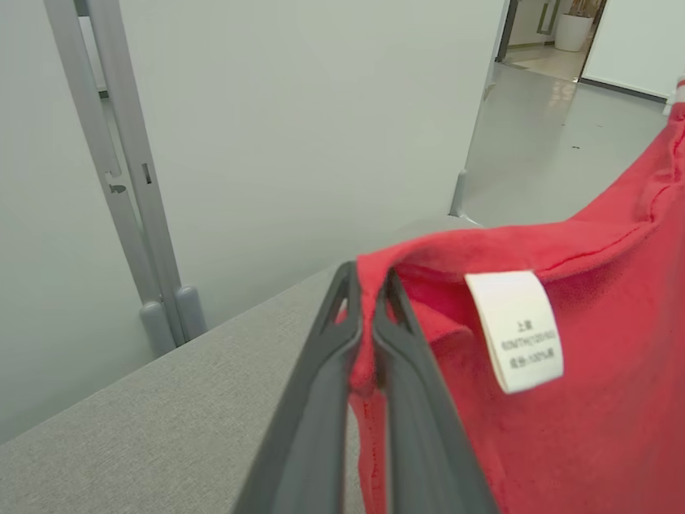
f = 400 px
Which is at a greater distance from the camera, the point at <33, 167> or the point at <444, 171>? -> point at <444, 171>
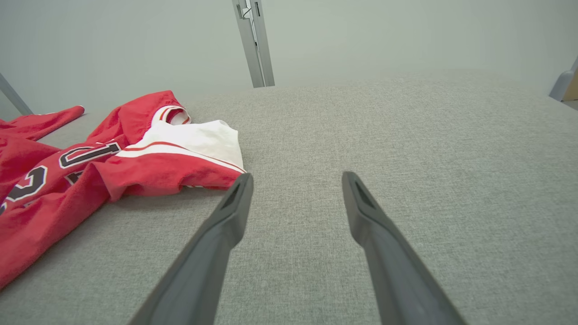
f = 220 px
Which is at a greater distance from the camera, the point at <107, 103> or the jersey at <112, 166>? -> point at <107, 103>
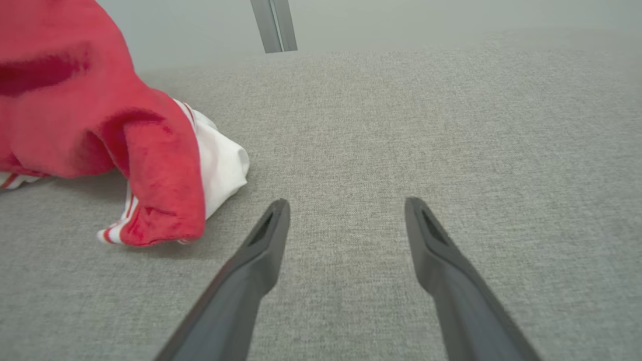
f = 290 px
Which is at a greater distance from the camera, the point at <546, 60> or the point at <241, 44>? -> point at <241, 44>
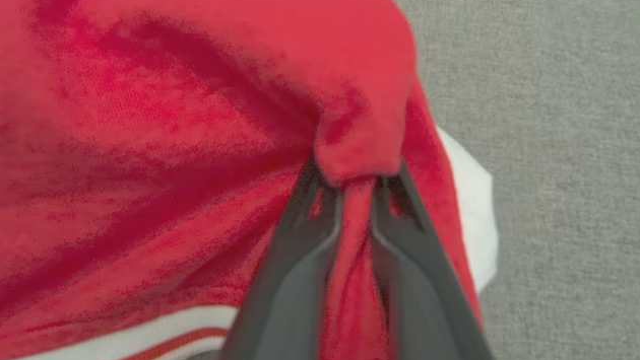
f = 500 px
Which is at a greater distance from the camera, the point at <557, 10> or the point at <579, 122>? -> point at <557, 10>
